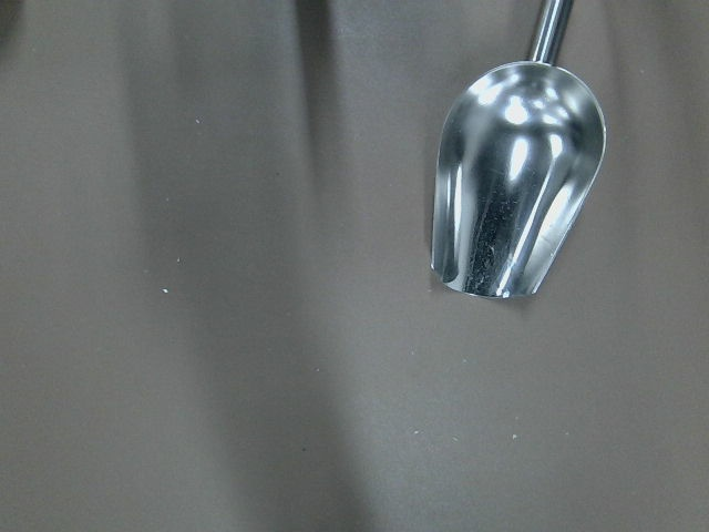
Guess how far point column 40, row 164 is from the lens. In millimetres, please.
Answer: The camera is 353 mm from point column 40, row 164.
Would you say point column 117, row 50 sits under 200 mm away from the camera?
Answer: no
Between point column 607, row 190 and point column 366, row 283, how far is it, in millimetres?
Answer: roughly 173 mm
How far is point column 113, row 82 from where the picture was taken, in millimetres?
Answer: Estimated at 349 mm.
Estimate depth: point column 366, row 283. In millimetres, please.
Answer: Its depth is about 351 mm.
